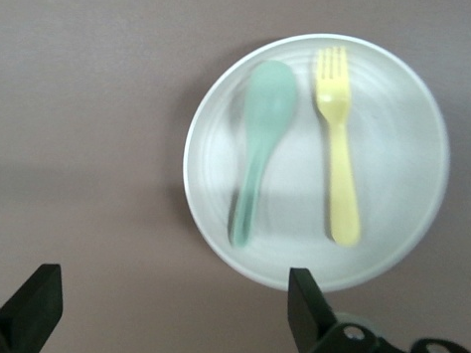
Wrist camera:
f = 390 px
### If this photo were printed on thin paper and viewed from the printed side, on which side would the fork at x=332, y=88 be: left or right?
right

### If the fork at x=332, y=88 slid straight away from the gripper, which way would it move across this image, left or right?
right

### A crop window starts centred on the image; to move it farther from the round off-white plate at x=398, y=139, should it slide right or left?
left

